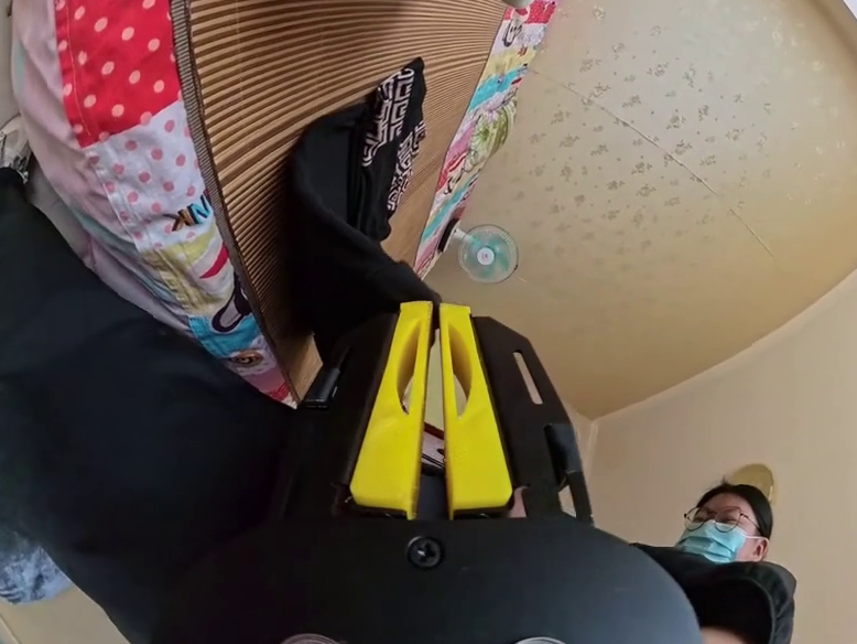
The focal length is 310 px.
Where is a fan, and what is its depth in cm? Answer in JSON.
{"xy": [485, 254], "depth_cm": 181.6}
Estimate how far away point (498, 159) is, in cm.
162.1
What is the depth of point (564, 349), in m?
2.609
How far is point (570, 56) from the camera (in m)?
1.113
